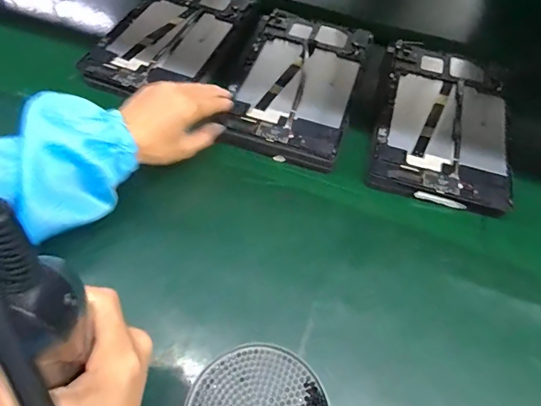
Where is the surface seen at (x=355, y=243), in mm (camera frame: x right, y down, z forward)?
(87, 41, 421)

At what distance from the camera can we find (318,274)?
0.401m

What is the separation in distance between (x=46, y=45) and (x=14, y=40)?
4.2cm

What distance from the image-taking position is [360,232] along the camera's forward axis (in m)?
0.427

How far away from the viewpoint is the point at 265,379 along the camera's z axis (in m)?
0.345

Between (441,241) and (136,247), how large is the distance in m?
0.310

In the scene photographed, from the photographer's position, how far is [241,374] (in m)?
0.346

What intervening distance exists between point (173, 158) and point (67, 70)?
251 millimetres

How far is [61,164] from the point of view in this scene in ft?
1.108

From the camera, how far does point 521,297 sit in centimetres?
39.6

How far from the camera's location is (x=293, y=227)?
0.423m

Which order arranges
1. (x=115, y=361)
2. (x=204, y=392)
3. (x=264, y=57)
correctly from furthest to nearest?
(x=264, y=57), (x=204, y=392), (x=115, y=361)

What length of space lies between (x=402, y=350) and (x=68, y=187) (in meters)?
0.327

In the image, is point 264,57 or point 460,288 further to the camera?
point 264,57

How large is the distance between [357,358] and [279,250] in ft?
0.389

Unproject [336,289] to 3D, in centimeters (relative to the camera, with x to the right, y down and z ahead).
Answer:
(6.3, 8.3, 39.6)

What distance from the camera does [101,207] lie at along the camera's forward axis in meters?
0.373

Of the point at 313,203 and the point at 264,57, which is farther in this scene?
the point at 264,57

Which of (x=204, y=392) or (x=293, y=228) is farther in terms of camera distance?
(x=293, y=228)

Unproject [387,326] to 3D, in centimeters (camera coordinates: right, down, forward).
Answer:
(10.8, 11.3, 38.2)

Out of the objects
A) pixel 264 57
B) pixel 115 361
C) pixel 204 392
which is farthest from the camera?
pixel 264 57

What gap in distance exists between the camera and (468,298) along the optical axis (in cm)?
39.5

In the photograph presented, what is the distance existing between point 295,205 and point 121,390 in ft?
0.862
